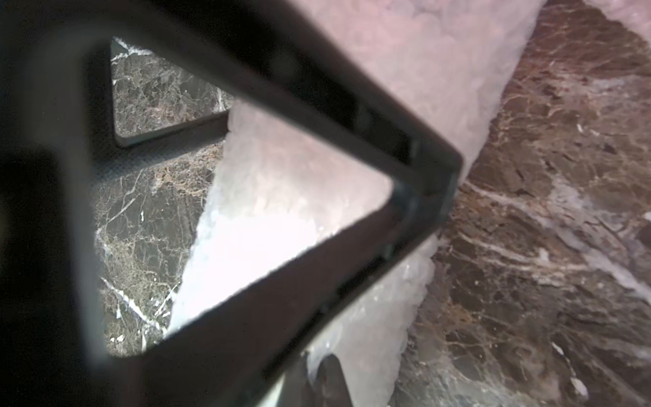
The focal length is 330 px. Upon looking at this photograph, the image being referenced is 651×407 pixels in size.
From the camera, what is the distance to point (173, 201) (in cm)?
26.6

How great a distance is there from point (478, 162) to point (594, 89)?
0.053 m

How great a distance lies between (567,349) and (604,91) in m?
0.100

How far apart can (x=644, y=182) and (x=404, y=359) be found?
0.118 m

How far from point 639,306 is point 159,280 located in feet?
0.912

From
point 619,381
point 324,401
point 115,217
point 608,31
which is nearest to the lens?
point 324,401

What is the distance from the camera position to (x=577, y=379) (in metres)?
0.130

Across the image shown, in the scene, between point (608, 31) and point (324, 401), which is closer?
point (324, 401)

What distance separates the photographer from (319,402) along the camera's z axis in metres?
0.076

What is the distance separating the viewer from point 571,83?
14.9 cm

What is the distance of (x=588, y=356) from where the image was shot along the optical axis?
130 mm

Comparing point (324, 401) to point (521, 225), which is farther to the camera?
point (521, 225)

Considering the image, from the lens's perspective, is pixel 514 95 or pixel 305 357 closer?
pixel 305 357

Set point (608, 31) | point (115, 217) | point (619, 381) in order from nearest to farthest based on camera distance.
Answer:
point (619, 381), point (608, 31), point (115, 217)

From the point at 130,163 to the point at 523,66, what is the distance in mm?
177

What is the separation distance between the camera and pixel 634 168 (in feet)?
0.438

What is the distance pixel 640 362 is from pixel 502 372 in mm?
44

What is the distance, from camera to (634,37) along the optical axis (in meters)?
0.141

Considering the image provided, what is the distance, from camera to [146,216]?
280 millimetres

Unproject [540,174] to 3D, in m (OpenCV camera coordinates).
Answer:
(0.094, -0.012, 0.148)

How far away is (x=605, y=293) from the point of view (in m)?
0.131

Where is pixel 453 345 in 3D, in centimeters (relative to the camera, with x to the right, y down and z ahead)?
(5.6, 5.8, 15.1)

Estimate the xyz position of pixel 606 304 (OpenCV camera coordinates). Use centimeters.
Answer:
(10.5, 3.5, 13.0)
